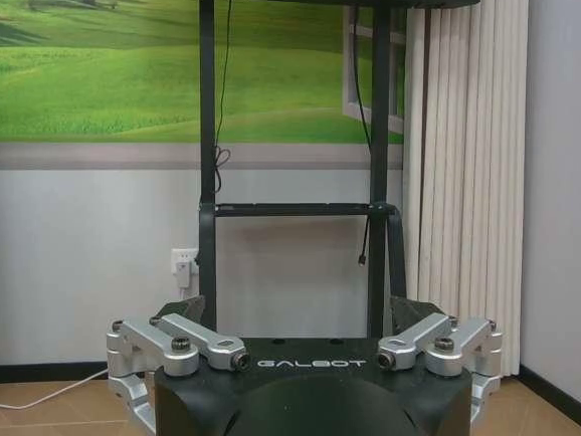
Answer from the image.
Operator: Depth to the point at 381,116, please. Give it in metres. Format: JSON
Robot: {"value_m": 1.20}
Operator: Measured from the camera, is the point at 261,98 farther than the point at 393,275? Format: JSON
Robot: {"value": true}
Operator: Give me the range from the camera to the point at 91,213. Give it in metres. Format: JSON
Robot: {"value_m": 1.24}
